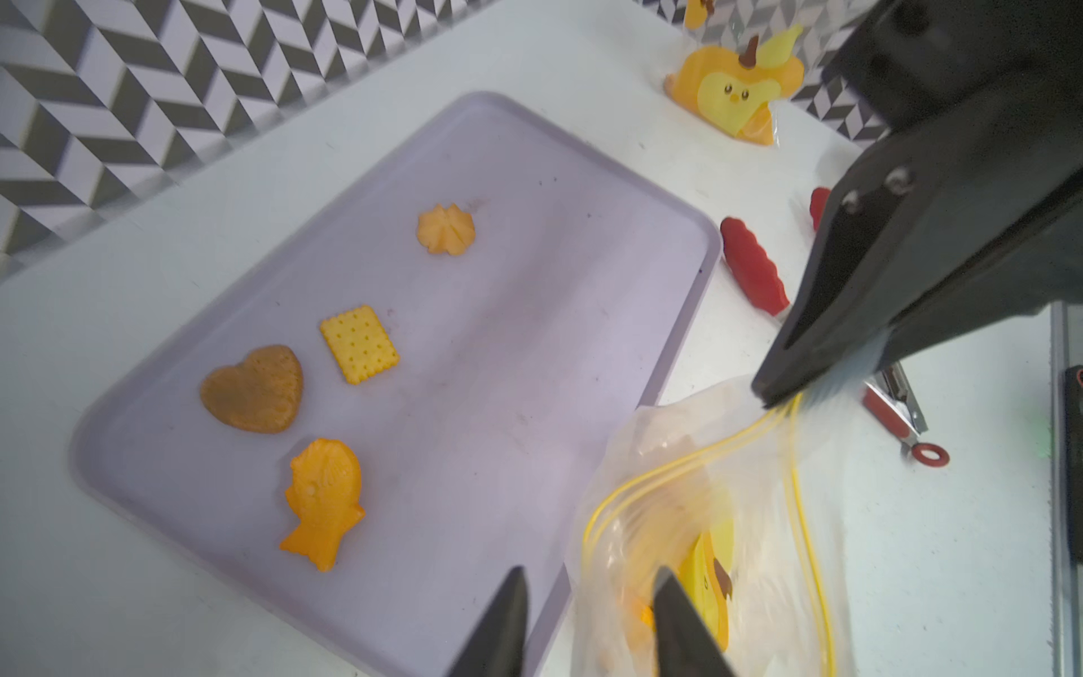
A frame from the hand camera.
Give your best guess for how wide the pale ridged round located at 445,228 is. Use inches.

1.8 inches.

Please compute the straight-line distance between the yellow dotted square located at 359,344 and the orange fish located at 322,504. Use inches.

3.9 inches.

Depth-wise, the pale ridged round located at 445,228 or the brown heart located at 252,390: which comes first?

The brown heart.

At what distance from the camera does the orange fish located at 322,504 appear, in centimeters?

21.7 centimeters.

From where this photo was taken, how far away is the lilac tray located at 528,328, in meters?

0.295 meters.

